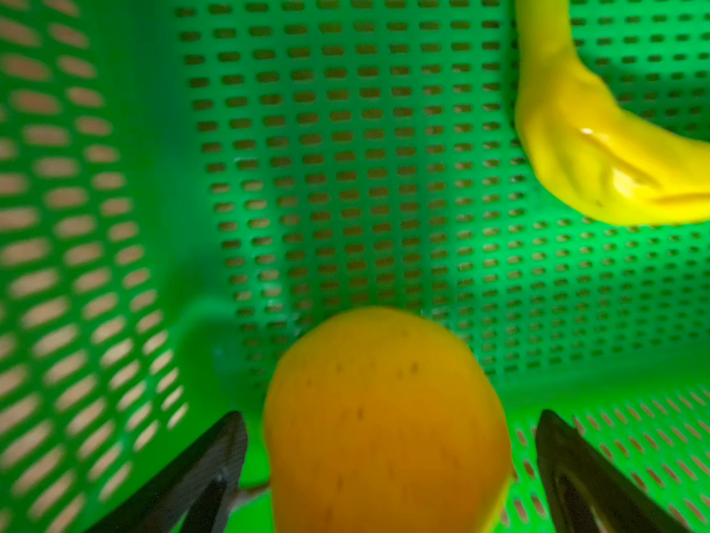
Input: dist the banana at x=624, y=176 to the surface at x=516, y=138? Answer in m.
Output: 0.040 m
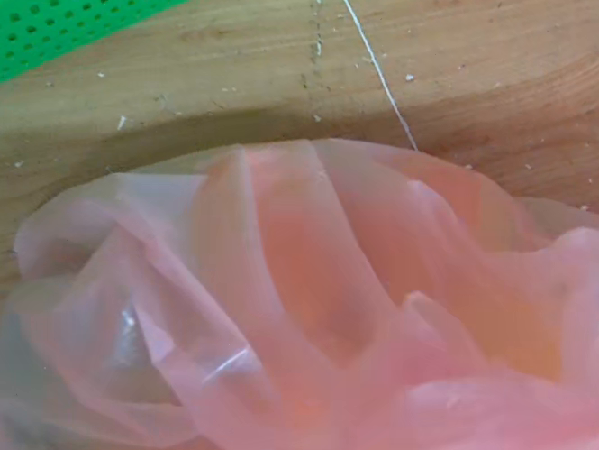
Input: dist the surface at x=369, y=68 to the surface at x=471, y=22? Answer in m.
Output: 0.066 m
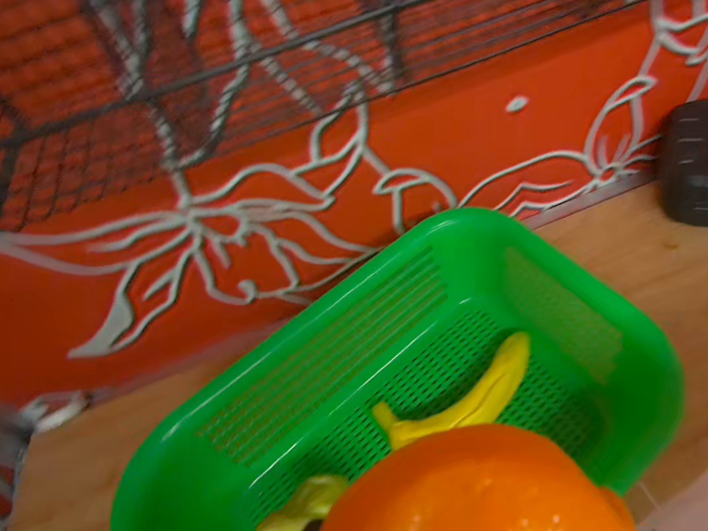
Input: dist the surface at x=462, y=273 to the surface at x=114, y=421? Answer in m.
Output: 0.395 m
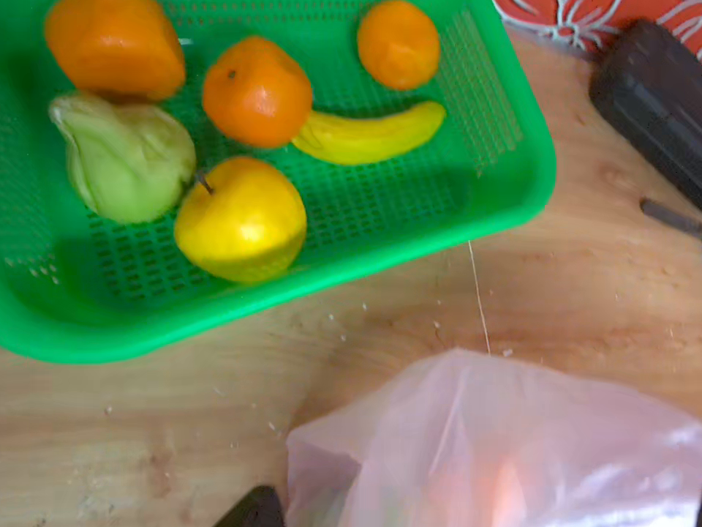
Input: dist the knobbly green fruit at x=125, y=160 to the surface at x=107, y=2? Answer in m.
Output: 0.101 m
